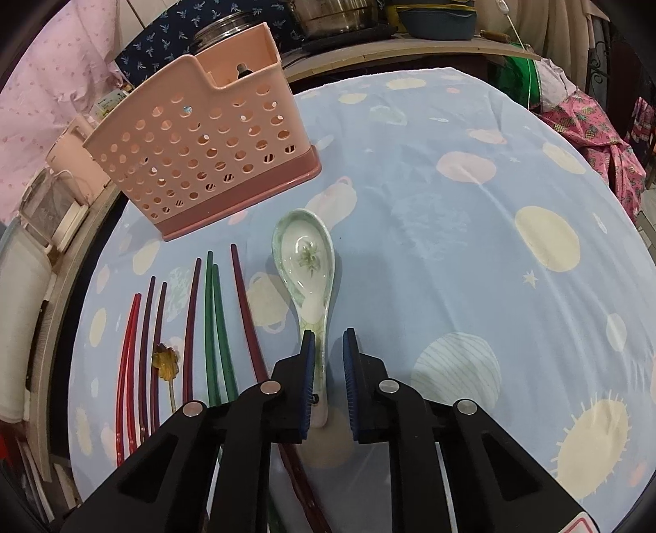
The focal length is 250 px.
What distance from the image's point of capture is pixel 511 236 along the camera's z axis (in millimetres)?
125

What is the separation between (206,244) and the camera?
20.5cm

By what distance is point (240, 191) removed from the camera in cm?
20.4

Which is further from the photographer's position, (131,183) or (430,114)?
(430,114)

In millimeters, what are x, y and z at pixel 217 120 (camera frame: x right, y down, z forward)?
(-82, -114, 148)

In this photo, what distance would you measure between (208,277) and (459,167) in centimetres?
21.2

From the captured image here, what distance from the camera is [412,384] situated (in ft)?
0.352

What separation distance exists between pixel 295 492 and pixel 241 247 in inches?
6.67

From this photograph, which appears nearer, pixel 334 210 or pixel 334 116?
pixel 334 210

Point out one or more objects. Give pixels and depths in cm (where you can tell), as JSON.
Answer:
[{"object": "blue dish", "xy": [434, 18]}, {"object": "pink perforated holder", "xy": [204, 148], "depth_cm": 16.3}, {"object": "white ceramic spoon", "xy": [305, 254], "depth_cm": 14.9}]

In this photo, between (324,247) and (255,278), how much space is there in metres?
0.055

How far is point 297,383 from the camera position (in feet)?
0.271

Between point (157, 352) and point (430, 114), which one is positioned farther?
point (430, 114)

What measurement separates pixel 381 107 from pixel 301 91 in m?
0.325

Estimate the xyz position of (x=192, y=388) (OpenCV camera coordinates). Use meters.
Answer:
(-0.091, 0.075, 0.139)

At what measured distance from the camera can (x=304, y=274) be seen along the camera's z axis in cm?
14.5

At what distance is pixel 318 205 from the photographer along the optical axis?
183 mm

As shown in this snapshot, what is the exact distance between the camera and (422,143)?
0.630 ft
